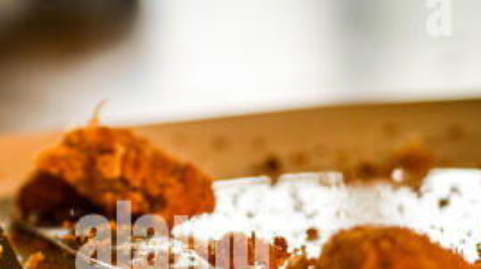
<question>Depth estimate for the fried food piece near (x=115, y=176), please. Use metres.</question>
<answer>about 0.318 m</answer>
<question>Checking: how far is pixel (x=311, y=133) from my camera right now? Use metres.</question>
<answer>about 0.393 m</answer>
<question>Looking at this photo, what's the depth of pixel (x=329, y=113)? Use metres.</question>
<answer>about 0.410 m</answer>
